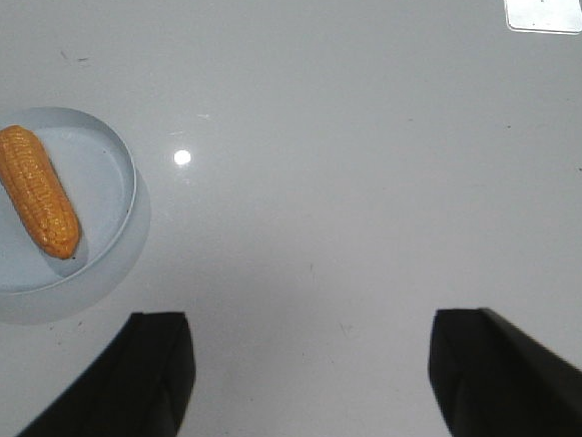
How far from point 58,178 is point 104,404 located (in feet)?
1.433

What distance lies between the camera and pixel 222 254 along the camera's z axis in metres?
0.443

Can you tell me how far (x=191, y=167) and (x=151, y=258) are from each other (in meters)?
0.095

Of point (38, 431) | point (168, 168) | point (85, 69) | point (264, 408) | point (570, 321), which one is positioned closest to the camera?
point (38, 431)

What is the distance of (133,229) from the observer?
0.453m

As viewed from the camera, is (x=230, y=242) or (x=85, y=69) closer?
(x=230, y=242)

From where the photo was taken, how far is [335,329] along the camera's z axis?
417mm

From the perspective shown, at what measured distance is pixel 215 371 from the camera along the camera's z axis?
0.404m

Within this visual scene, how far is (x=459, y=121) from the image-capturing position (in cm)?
49.7

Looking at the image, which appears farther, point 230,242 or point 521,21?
point 521,21

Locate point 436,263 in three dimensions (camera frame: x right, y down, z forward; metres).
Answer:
(0.130, 0.040, 0.439)

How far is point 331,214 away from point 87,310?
0.227 meters

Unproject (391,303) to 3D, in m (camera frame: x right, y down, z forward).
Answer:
(0.086, 0.073, 0.425)

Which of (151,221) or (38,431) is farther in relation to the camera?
(151,221)

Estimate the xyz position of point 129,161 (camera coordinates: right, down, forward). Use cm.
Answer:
(-15.2, -5.3, 46.8)

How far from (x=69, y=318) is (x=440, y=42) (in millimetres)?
459

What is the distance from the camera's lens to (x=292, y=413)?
39.2 cm

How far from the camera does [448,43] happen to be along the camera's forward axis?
0.536m

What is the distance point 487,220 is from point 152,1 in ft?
1.408

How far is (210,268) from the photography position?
438 millimetres

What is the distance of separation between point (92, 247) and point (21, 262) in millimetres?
61

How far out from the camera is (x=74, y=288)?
432 mm

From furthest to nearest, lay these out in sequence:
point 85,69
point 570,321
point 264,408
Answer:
point 85,69 → point 570,321 → point 264,408
